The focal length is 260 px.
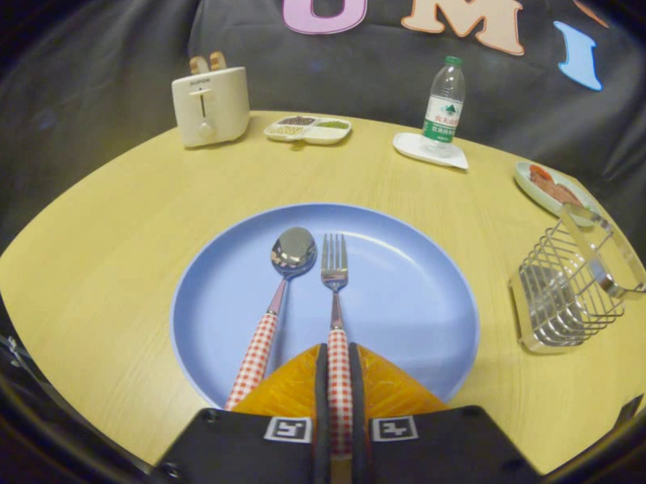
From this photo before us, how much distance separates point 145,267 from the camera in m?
0.217

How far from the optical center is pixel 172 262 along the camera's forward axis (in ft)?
0.735

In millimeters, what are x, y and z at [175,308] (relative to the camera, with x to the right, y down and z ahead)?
(-102, 51, 154)

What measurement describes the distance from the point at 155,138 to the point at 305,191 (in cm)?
55.8

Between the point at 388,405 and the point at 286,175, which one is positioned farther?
the point at 286,175

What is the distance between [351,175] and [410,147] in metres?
0.186

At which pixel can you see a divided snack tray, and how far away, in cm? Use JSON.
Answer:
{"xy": [307, 129], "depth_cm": 47.0}

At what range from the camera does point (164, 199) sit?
30.9 cm

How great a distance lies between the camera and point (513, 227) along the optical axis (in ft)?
0.922

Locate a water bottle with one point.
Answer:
(444, 106)

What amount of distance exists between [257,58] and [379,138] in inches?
21.17

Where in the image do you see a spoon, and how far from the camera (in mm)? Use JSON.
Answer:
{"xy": [282, 290], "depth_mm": 190}

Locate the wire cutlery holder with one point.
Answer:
[573, 290]

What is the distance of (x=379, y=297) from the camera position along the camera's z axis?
0.194 meters

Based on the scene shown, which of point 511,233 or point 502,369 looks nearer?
point 502,369

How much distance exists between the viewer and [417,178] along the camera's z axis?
14.37 inches

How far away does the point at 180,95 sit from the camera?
34.5 centimetres

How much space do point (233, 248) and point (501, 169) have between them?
1.731 feet

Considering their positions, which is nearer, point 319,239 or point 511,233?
point 319,239

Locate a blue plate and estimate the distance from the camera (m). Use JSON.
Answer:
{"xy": [408, 298], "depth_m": 0.191}

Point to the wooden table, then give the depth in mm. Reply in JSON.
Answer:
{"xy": [119, 242], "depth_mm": 244}

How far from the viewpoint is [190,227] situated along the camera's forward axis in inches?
10.39

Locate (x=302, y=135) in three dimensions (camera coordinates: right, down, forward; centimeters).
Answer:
(-4.0, -22.5, 44.5)
